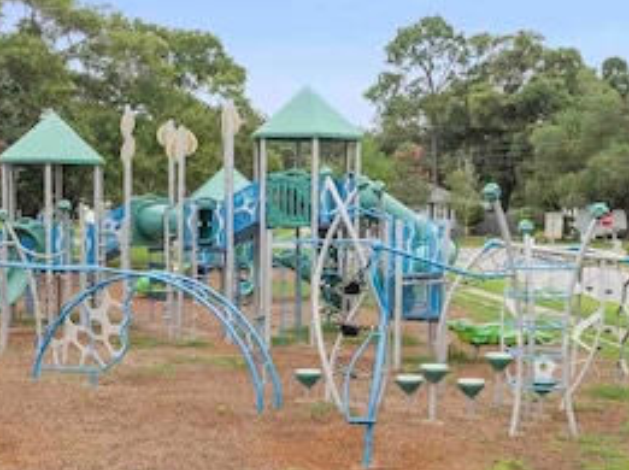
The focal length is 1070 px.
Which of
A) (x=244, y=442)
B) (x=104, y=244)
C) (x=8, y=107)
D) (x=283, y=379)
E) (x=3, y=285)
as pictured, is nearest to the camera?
(x=244, y=442)

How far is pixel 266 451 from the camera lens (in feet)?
30.5

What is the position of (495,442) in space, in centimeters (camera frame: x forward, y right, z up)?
(989, 170, -195)

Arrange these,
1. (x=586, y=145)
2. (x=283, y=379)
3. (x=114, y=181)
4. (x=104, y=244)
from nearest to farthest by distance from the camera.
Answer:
1. (x=283, y=379)
2. (x=104, y=244)
3. (x=114, y=181)
4. (x=586, y=145)

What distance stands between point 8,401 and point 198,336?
615cm

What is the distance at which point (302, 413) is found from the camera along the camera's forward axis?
1104 centimetres

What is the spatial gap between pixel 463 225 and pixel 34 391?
5651cm

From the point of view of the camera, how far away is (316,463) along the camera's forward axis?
8889mm

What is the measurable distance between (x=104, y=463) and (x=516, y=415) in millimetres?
4040

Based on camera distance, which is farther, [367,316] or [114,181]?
[114,181]

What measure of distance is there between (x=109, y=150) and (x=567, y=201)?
3570 cm

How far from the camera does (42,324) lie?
16.7 metres

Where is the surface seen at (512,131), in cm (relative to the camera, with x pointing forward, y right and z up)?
(7812, 1455, 758)

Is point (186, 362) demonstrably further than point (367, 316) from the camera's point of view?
No

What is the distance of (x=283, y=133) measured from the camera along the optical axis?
16.1m

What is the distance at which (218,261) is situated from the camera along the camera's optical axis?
1925cm

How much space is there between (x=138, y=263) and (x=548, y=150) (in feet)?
114

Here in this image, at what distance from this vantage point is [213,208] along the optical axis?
63.2 ft

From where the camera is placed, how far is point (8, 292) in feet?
53.6

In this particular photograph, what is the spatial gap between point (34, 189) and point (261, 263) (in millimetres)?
15567

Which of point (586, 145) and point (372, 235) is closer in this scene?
point (372, 235)

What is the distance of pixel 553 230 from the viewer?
1577 centimetres

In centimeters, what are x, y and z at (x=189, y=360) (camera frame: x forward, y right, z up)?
(1491, -174, -175)
